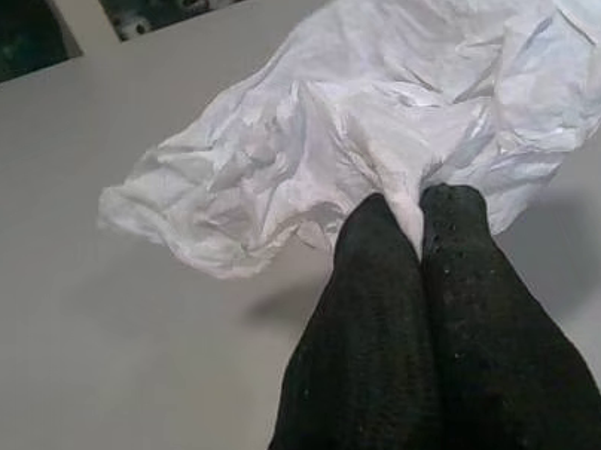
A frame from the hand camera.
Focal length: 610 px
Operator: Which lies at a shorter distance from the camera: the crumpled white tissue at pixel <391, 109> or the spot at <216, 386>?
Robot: The crumpled white tissue at pixel <391, 109>
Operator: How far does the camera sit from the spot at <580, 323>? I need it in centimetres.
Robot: Approximately 17.6 centimetres
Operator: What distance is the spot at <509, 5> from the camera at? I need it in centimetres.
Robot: Approximately 11.5 centimetres
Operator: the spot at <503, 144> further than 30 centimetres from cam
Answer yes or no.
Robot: No
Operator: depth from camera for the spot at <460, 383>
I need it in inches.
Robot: Approximately 2.4 inches
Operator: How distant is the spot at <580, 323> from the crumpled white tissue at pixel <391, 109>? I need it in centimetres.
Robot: Approximately 10.4 centimetres
